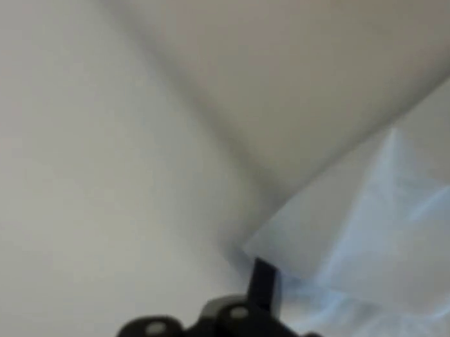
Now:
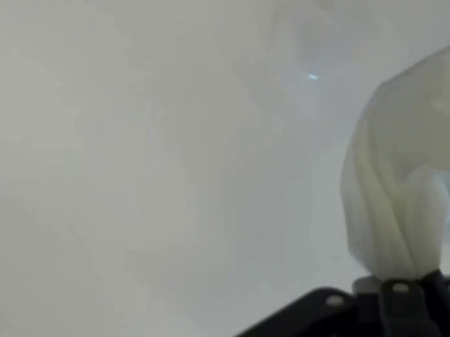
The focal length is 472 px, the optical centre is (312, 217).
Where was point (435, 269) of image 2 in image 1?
on the gripper
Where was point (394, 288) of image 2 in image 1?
on the gripper
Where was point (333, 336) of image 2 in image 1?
on the gripper
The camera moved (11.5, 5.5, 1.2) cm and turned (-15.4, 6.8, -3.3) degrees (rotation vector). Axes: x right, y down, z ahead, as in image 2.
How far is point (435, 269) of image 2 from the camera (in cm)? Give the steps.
In image 1: it moves with the camera, so can't triangulate
Estimated depth ≈ 14.1 cm
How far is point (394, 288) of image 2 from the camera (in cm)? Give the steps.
In image 1: it moves with the camera, so can't triangulate
Estimated depth ≈ 12.8 cm
